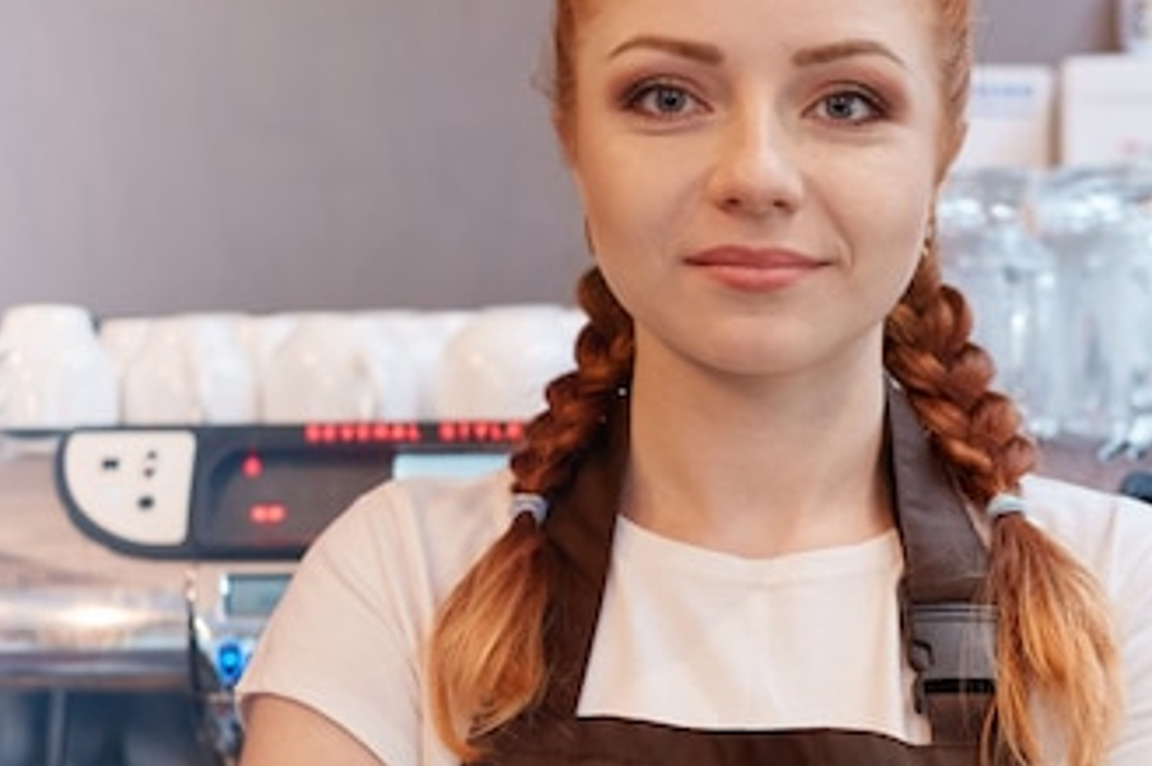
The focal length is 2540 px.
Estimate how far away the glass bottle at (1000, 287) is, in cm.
230.1
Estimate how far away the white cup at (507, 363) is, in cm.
220.3
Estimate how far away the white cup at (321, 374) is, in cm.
226.0
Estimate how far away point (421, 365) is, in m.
2.283
